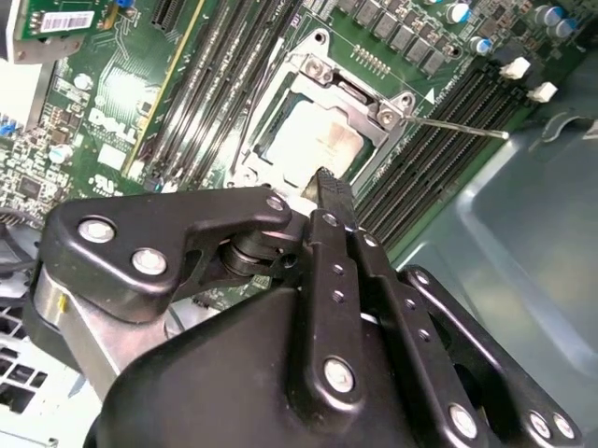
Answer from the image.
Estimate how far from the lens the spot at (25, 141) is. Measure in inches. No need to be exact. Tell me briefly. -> Measured from the camera, the spot at (25, 141) is 8 inches away.
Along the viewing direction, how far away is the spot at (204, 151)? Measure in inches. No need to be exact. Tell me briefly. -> The distance from the camera to the spot at (204, 151) is 8 inches.
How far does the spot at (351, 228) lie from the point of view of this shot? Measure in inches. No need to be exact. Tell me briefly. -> From the viewpoint of this photo, the spot at (351, 228) is 5 inches away.
